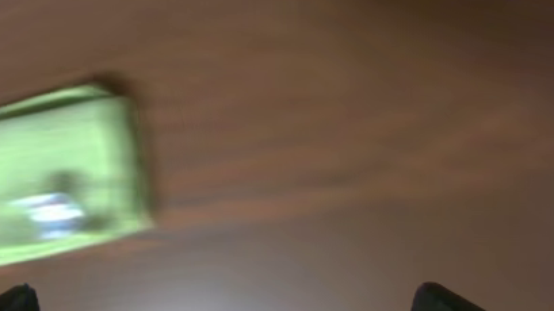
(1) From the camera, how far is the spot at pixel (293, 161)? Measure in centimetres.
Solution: Approximately 27.1 cm.
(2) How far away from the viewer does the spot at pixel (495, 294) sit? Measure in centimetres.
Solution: I'd say 25.9 cm.
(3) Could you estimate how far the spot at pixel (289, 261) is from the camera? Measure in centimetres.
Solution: Approximately 26.9 cm.
